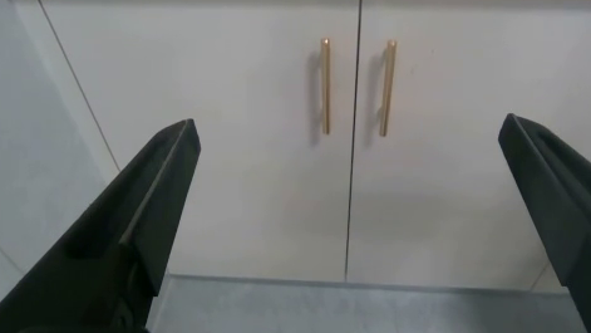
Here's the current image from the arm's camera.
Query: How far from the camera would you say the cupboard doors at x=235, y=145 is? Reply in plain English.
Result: The cupboard doors at x=235, y=145 has a depth from the camera of 27in.
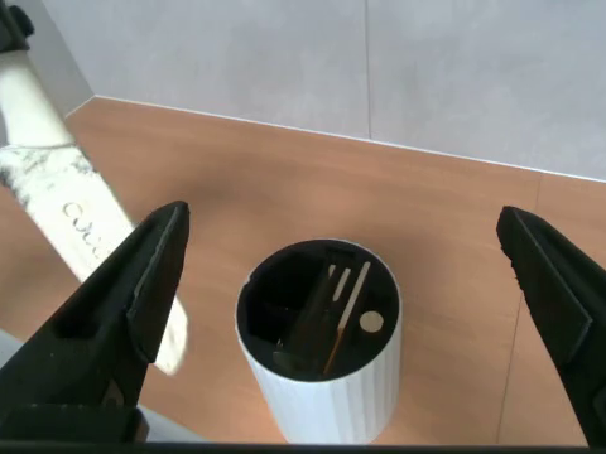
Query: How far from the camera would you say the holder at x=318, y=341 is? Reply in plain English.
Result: The holder at x=318, y=341 has a depth from the camera of 14in.
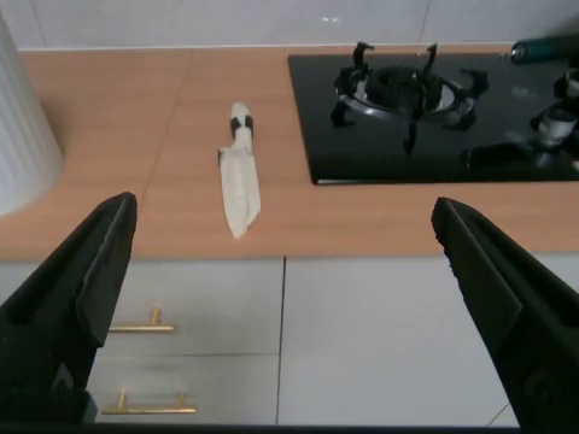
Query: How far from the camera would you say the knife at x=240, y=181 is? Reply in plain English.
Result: The knife at x=240, y=181 has a depth from the camera of 18in.
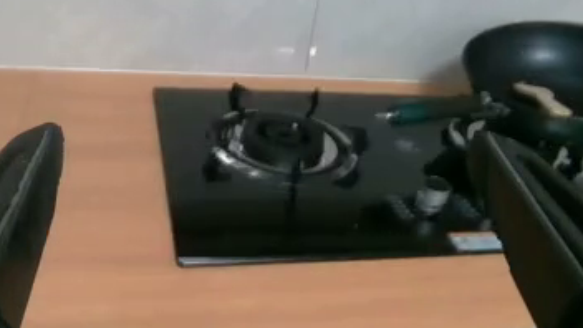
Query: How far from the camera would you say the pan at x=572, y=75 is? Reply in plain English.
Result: The pan at x=572, y=75 has a depth from the camera of 34in.
